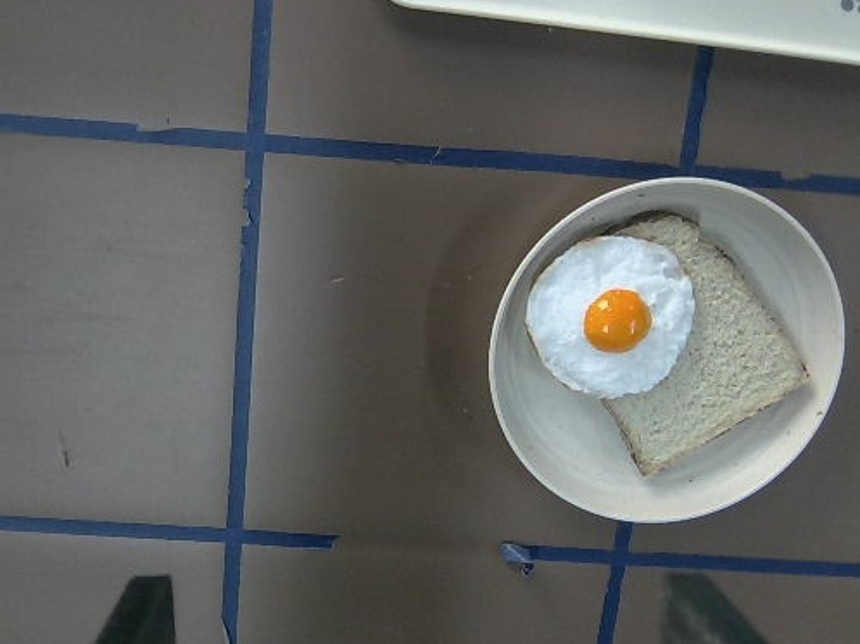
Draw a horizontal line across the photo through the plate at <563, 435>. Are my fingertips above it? No.
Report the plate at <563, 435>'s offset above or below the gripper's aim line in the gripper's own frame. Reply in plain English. The TCP, moving up or down in the end effector's frame to center on the plate at <563, 435>, needs to go 52 millimetres down.
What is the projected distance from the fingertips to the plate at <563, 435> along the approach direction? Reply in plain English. Moving straight along its axis, the tool tip reaches the level of the plate at <563, 435> after 311 millimetres.
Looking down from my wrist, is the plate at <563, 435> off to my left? no
